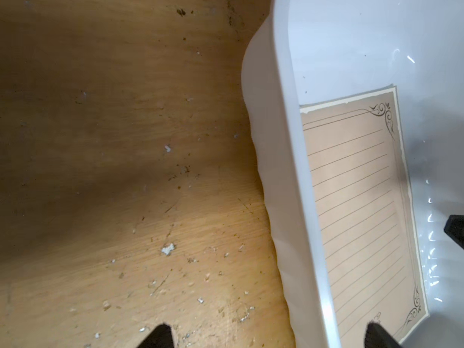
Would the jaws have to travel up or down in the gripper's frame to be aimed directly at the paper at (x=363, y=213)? It's down.
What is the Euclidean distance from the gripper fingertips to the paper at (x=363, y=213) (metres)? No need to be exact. 0.18 m, roughly.
